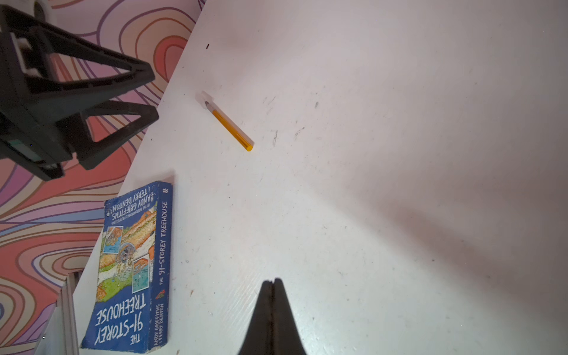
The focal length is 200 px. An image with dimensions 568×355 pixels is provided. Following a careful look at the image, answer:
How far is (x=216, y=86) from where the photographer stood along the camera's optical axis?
0.31 metres

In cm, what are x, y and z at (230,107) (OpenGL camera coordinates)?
(-6.1, 9.0, -27.6)

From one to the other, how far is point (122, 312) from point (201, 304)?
0.13 m

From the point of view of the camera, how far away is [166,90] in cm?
40.0

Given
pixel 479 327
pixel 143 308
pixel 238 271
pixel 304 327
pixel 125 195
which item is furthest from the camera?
pixel 125 195

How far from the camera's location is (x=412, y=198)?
0.14 metres

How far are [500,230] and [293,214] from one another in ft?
0.44

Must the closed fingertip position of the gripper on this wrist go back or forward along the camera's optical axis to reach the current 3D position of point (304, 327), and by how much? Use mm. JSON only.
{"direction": "back", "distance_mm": 29}

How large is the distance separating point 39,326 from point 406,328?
2.555 ft

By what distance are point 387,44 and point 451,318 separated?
7.72 inches

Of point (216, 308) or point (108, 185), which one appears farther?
point (108, 185)

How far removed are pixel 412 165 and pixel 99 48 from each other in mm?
256

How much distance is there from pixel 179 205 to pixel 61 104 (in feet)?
0.59

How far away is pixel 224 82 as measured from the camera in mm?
298

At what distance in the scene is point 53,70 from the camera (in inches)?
5.49

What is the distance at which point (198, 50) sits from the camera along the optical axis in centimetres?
36.2

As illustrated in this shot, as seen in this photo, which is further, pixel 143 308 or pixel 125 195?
pixel 125 195

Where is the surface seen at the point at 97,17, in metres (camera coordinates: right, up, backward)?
(-0.308, 0.260, -0.345)

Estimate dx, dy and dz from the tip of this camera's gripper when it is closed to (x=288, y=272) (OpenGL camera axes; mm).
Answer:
(13, -29, -84)

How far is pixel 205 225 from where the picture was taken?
0.25m

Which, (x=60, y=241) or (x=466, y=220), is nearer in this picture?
(x=466, y=220)

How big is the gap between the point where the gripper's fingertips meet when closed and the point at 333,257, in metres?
0.08

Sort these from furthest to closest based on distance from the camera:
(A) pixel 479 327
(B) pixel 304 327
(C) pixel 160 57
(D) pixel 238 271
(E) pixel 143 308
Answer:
(C) pixel 160 57 > (E) pixel 143 308 > (D) pixel 238 271 > (A) pixel 479 327 > (B) pixel 304 327

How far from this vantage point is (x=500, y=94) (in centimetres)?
12.8

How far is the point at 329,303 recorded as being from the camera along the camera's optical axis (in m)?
0.15

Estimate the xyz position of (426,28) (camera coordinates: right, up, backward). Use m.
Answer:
(0.124, 0.113, -0.161)

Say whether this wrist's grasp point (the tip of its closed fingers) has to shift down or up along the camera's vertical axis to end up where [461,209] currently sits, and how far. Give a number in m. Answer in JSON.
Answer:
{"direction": "up", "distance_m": 0.031}
